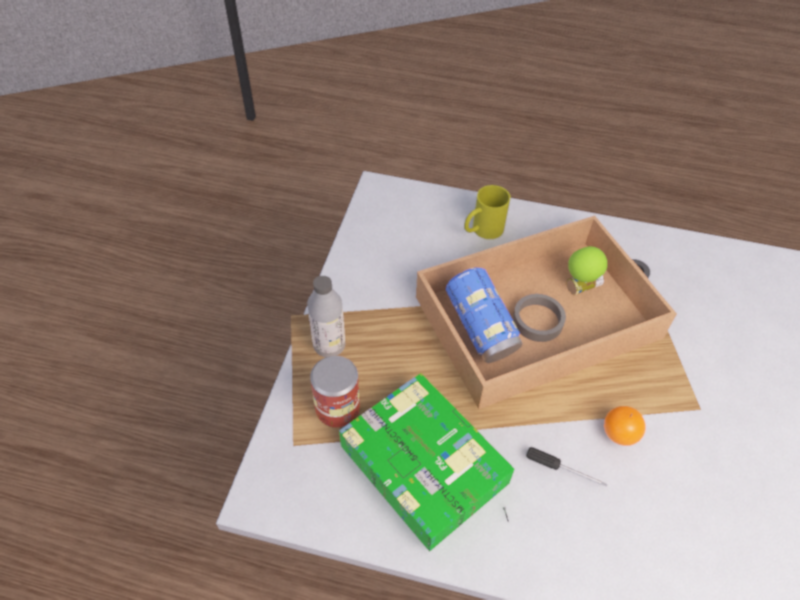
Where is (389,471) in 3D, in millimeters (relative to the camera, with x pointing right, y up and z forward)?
(-16, -256, 1031)

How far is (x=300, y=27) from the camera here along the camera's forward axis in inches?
124.14

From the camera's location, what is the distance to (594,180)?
2.675 m

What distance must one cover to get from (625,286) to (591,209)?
133.4 centimetres

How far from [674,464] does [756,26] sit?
307.2 cm

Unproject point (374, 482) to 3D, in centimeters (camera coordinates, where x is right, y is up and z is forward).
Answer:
(-3.9, -28.1, 106.2)

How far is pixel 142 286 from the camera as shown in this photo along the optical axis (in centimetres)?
230.9

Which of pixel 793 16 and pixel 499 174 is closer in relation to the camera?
pixel 499 174

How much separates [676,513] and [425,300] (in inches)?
21.14

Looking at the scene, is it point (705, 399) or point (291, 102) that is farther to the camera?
point (291, 102)

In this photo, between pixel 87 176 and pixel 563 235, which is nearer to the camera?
pixel 563 235

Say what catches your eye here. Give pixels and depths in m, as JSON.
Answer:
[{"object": "box", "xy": [426, 460], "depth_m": 1.043}, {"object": "mug", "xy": [489, 217], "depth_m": 1.356}]

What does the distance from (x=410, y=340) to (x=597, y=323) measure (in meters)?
0.348

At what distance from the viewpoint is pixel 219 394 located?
2.062 meters

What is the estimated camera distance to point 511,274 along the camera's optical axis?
1344 millimetres

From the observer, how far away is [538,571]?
100.3cm

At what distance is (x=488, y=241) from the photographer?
4.600 feet

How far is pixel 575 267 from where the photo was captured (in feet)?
4.115
